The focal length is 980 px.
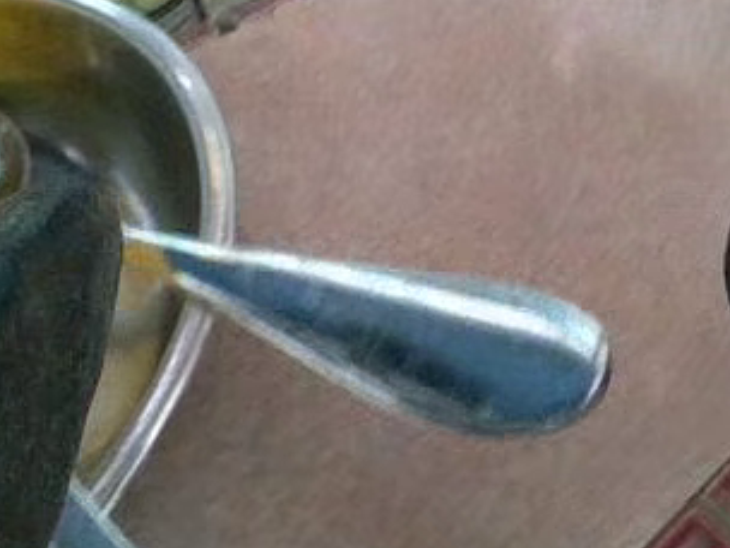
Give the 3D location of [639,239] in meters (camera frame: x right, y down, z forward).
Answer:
(0.052, -0.007, 0.183)

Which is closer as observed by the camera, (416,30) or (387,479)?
(387,479)

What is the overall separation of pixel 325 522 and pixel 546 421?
0.065 meters

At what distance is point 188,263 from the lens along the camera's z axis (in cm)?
14.6

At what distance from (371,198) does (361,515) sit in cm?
6.4

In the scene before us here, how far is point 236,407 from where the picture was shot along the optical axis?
0.173 metres

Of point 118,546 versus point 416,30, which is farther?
point 416,30

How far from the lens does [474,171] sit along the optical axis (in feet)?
0.646

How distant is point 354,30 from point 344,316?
11.9 centimetres

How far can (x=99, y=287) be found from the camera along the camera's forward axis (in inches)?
3.80

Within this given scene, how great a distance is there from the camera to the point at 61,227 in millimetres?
85

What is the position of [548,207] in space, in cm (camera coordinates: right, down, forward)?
(3.6, -1.3, 19.0)

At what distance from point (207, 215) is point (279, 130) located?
0.173ft

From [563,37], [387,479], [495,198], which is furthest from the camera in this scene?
[563,37]

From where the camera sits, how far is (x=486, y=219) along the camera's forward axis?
190 mm

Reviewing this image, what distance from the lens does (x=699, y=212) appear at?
18.5cm

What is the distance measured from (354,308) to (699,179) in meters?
0.096

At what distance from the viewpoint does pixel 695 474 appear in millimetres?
157

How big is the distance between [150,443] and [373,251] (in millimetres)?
61

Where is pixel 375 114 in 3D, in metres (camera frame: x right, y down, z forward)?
(0.003, -0.035, 0.209)

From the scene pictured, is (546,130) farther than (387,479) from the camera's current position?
Yes

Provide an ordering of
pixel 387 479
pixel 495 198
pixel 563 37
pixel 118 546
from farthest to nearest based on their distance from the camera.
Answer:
pixel 563 37 > pixel 495 198 > pixel 387 479 > pixel 118 546

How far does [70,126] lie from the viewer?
198 millimetres
